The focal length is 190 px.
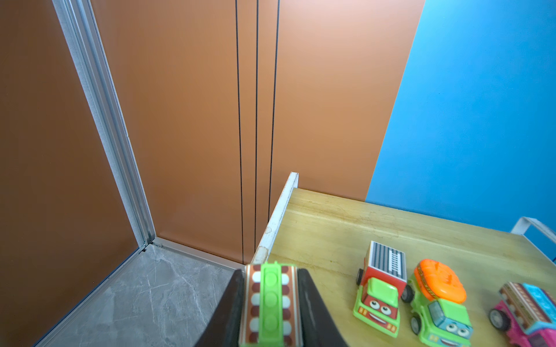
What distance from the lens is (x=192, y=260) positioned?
1.880ft

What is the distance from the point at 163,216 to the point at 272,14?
0.59 metres

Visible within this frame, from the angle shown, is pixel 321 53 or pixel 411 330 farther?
pixel 321 53

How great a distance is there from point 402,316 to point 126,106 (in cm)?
61.1

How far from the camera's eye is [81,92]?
43.0cm

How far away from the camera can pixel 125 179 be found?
1.788ft

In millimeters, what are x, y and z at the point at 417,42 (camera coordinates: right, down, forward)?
(209, -167, 278)

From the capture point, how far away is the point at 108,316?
17.33 inches

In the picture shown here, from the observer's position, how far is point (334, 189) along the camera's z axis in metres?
0.41

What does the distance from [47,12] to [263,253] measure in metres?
0.56

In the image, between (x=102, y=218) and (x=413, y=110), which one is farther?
(x=102, y=218)

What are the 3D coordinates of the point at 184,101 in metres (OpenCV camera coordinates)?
(-0.187, -0.134, 0.424)

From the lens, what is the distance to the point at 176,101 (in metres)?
0.43

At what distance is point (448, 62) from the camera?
278 mm

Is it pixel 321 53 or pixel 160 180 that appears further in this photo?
pixel 160 180

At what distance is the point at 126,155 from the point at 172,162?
0.14 meters

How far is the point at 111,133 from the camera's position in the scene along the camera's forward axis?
489 mm

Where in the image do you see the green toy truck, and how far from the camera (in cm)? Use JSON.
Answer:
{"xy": [271, 306], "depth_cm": 7.4}
